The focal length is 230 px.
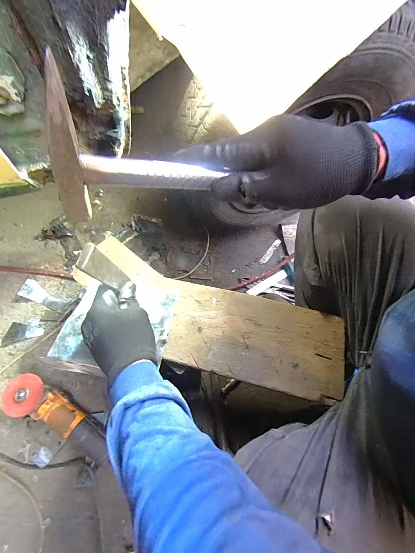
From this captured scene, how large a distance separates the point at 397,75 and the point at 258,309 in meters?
0.469

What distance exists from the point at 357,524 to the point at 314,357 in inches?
8.69

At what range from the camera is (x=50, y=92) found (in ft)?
0.472

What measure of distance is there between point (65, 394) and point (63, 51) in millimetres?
669

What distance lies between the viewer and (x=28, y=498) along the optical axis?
1.710 ft

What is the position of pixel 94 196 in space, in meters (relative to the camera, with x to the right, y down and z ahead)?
(-0.432, -0.305, 0.871)

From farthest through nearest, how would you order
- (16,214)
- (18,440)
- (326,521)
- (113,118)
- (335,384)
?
(16,214), (18,440), (335,384), (113,118), (326,521)

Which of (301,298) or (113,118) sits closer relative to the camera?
(113,118)

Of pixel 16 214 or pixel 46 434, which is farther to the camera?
pixel 16 214

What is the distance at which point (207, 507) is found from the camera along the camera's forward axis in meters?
0.168

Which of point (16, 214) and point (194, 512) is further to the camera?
point (16, 214)

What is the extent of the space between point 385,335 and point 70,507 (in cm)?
73.3

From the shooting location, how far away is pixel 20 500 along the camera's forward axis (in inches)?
20.52

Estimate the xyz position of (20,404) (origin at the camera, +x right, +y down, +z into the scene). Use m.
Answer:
(-0.426, 0.292, 0.518)

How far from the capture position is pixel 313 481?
247 millimetres

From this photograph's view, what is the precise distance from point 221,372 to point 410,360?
25.5 centimetres

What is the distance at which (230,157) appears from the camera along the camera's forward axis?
21.5cm

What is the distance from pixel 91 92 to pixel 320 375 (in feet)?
1.783

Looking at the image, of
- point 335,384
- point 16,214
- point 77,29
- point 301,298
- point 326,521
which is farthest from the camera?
point 16,214

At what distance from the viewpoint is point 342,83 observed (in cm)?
37.2

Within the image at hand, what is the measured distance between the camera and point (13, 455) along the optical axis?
553 millimetres

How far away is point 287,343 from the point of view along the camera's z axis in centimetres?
41.8

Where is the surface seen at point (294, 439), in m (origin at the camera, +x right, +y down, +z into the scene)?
(0.115, 0.216, 0.302)
